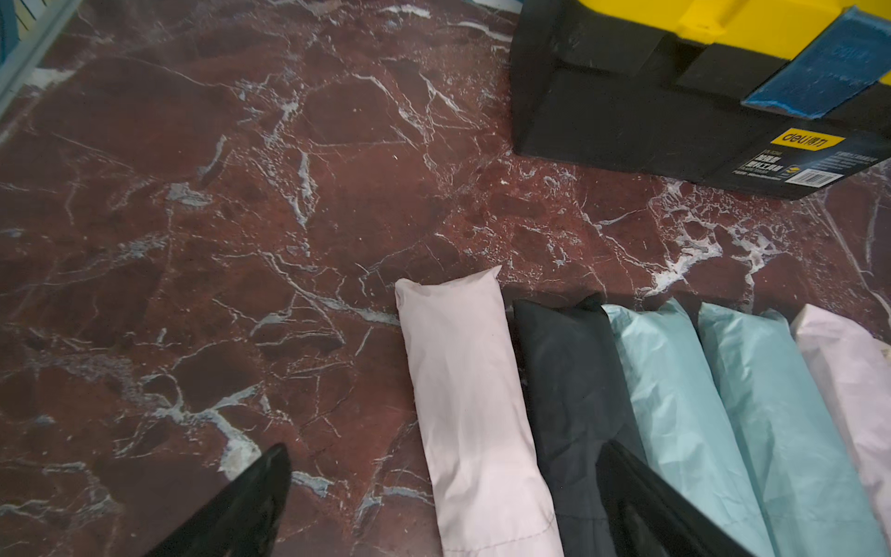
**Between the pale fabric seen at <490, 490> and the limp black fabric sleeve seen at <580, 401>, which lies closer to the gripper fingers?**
The pale fabric

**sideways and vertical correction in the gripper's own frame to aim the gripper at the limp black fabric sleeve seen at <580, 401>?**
Right 8.6 cm and down 6.6 cm

